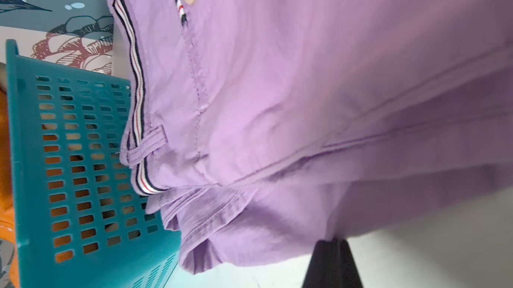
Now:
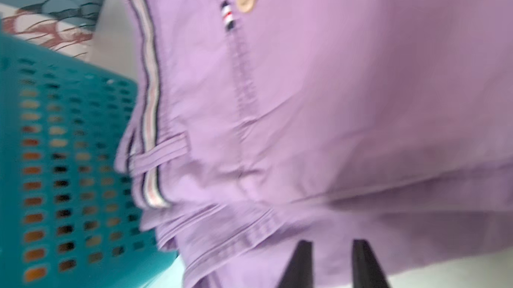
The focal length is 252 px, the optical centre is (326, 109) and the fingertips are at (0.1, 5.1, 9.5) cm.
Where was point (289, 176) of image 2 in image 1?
[225, 158]
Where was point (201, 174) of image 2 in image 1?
[175, 162]
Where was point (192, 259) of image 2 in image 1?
[184, 236]
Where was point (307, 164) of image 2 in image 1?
[237, 145]
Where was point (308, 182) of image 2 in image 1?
[241, 162]
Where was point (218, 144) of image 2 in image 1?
[185, 134]
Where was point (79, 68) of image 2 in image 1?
[89, 79]
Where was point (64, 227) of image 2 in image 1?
[85, 218]
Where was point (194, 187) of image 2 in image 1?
[170, 174]
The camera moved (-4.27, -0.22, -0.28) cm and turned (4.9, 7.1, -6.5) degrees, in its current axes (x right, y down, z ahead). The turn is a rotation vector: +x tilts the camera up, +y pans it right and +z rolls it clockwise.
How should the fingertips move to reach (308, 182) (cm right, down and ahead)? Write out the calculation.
Same point in image 1: (241, 162)
Lens distortion: small
With the camera's turn undone = (241, 162) rotated by (-4.9, -7.1, 6.5) degrees = (195, 176)
Disparity in x = 195 - 308 = -113 px
Pixels from centre = 195 - 326 = -131 px
Depth = (focal length × move right - pixels from centre × move ahead) / disparity = (252 × (-4.27) - (-131) × (-0.28)) / (-113) = (-1076.04 - 36.68) / (-113) = -1112.72 / (-113) = 9.8 cm
Right of the camera ≈ -0.7 cm
Down from the camera ≈ 2.7 cm
From the fingertips = (right, down, depth) - fingertips = (-0.7, 2.7, 9.8) - (0.1, 5.1, 9.5) = (-0.8, -2.4, 0.3) cm
Between the fingers? no
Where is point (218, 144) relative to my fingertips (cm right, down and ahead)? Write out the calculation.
Same point in image 1: (185, 134)
Lens distortion: small
With the camera's turn undone = (185, 134) rotated by (-4.9, -7.1, 6.5) degrees = (136, 139)
Disparity in x = 136 - 218 = -82 px
Pixels from centre = 136 - 326 = -190 px
Depth = (focal length × move right - pixels from centre × move ahead) / disparity = (252 × (-4.27) - (-190) × (-0.28)) / (-82) = (-1076.04 - 53.2) / (-82) = -1129.24 / (-82) = 13.8 cm
Right of the camera = (x - centre x) × depth / focal length = (218 - 326) × 13.8 / 252 = -5.9 cm
Down from the camera = (y - centre y) × depth / focal length = (144 - 109) × 13.8 / 252 = 1.9 cm
From the fingertips = (right, down, depth) - fingertips = (-5.9, 1.9, 13.8) - (0.1, 5.1, 9.5) = (-6.0, -3.2, 4.3) cm
Between the fingers? no
